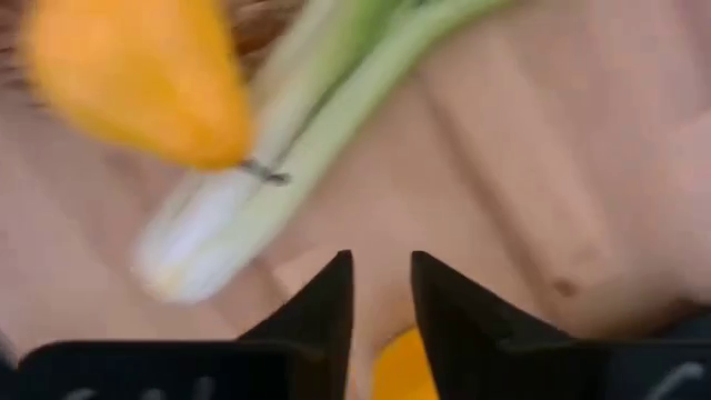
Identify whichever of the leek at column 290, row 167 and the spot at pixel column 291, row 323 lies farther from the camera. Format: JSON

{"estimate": "leek at column 290, row 167"}

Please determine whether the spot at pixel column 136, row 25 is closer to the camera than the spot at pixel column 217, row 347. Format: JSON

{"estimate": false}

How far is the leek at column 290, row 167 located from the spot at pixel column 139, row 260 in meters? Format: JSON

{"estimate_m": 0.116}

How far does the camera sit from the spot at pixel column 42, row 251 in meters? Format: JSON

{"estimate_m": 0.230}

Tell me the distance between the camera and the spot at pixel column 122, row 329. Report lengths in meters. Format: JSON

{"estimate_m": 0.239}

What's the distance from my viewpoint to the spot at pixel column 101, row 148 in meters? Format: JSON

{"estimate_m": 0.214}

